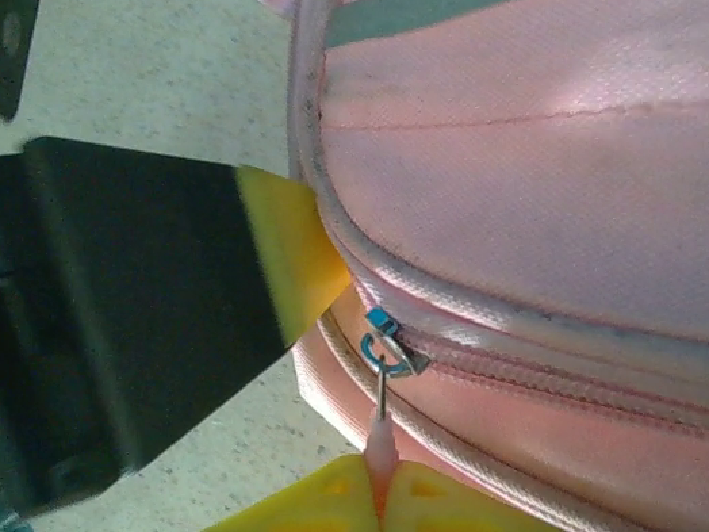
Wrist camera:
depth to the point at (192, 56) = 32cm.
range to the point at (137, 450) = 9cm.
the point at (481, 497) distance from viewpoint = 7cm.
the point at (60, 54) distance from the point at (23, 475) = 42cm.
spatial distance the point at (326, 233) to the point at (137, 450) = 6cm.
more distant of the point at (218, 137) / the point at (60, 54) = The point at (60, 54).
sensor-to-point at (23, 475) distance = 9cm.
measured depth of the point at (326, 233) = 12cm.
